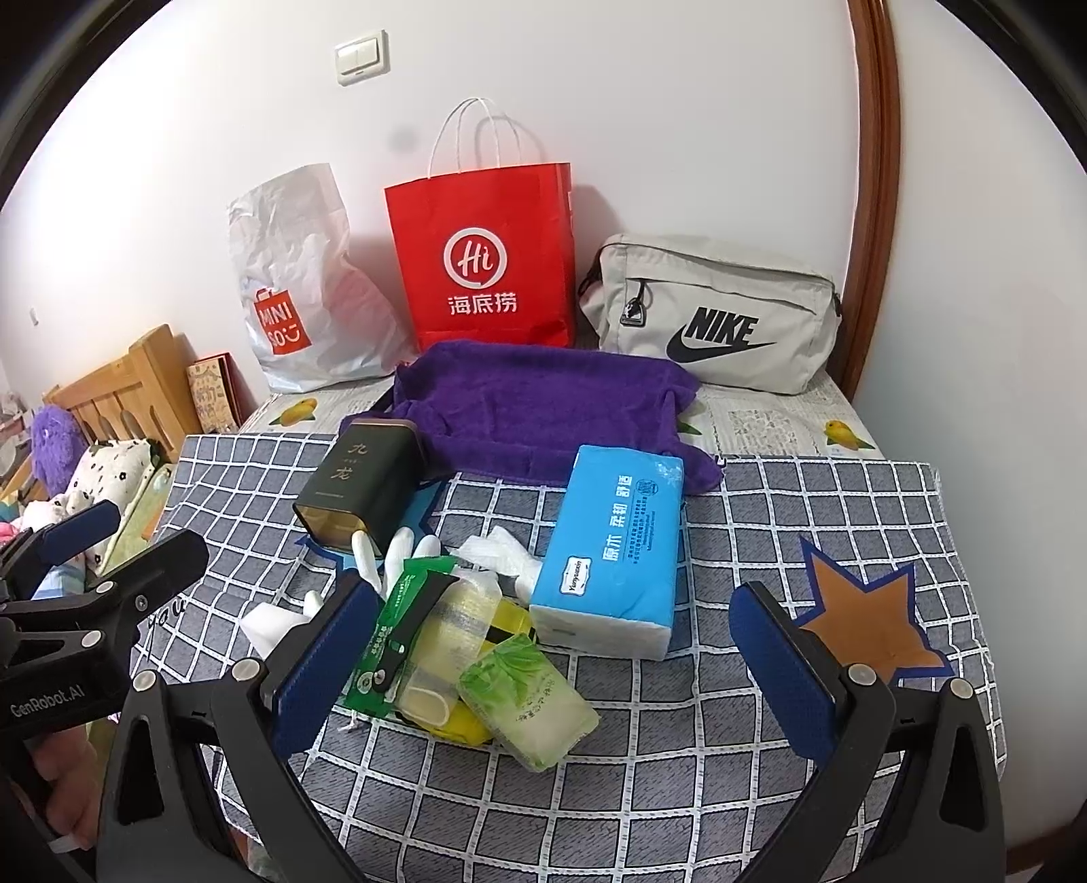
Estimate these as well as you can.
### Holding which one near the lens would still let the robot see more of the scene, the blue tissue pack located at (605, 587) or the white plastic bag located at (318, 323)?
The blue tissue pack.

### Suppose the lens is sharp at the distance of the grey Nike pouch located at (745, 317). Is the blue tissue pack located at (605, 587) blurry from being in front of the focus or behind the focus?
In front of the focus.

